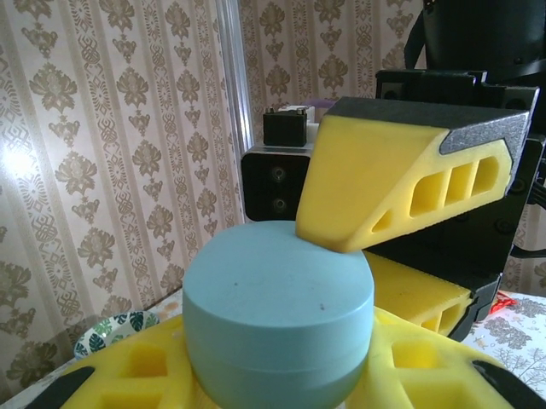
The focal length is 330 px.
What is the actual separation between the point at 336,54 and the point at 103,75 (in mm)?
461

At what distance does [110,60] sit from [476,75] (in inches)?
24.87

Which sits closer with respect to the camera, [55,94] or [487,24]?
[487,24]

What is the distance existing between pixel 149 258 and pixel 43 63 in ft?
1.270

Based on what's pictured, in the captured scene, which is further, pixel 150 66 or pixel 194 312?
pixel 150 66

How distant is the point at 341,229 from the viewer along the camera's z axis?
0.077 m

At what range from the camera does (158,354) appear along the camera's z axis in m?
0.070

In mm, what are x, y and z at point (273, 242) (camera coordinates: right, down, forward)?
(-1, 9, 80)

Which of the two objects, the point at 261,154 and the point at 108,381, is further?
the point at 261,154

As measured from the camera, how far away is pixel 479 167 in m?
0.092

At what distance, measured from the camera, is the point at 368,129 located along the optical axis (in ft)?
0.271

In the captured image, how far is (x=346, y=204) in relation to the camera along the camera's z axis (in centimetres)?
7.8

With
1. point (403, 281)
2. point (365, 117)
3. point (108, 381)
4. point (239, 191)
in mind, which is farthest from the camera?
point (239, 191)

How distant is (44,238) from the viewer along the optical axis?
520 millimetres

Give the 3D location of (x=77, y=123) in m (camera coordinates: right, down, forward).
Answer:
(-0.331, -0.135, 0.549)

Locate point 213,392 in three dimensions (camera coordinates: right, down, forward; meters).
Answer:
(-0.012, 0.036, 0.063)

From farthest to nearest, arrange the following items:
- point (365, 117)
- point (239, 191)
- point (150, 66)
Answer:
point (239, 191) → point (150, 66) → point (365, 117)

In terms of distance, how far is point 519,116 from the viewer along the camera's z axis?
86 millimetres

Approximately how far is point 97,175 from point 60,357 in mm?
311

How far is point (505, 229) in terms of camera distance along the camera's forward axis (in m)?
0.121

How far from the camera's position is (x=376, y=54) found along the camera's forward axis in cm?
66.5

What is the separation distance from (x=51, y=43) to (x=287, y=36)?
1.527 feet

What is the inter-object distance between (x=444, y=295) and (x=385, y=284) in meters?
0.019
